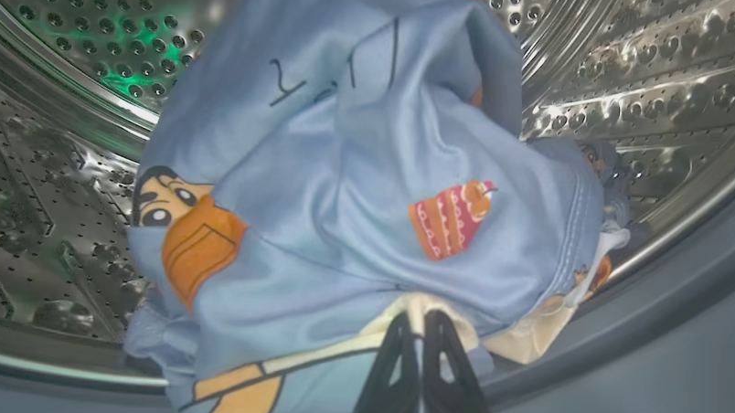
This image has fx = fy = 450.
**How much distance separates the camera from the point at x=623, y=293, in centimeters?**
14.7 cm

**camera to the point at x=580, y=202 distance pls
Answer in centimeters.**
11.9 cm

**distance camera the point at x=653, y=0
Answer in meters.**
0.318 m

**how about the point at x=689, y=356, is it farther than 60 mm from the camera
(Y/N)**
Y

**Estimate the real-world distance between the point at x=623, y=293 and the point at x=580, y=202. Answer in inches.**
2.1 in

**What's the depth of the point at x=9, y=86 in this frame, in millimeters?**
354 mm

